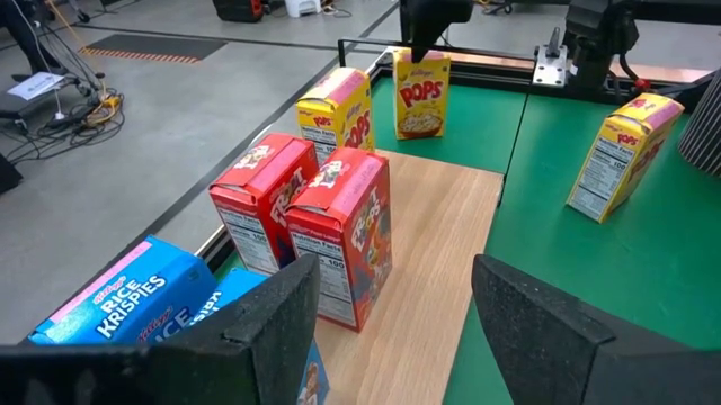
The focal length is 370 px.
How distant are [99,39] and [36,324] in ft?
11.74

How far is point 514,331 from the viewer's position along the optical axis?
0.08 meters

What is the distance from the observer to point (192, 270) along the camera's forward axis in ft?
0.64

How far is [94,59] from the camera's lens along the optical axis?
11.161 feet

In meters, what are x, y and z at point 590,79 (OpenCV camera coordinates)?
(0.372, -0.208, 0.592)

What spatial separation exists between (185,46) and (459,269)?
398.7cm

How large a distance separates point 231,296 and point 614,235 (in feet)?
1.34

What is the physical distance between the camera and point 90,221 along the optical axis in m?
1.81

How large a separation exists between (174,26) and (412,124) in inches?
174.28

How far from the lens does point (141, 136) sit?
236.3 cm

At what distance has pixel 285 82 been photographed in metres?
2.78

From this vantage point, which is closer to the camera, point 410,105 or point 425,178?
point 425,178

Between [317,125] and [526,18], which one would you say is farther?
[526,18]

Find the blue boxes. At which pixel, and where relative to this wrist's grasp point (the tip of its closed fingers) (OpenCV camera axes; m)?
[134, 298], offset (-0.121, 0.026, 0.066)

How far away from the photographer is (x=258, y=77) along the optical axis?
289.0 cm

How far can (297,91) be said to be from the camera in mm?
2658

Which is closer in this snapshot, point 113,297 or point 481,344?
point 113,297

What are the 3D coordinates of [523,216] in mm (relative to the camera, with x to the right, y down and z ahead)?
(188, 12, 428)
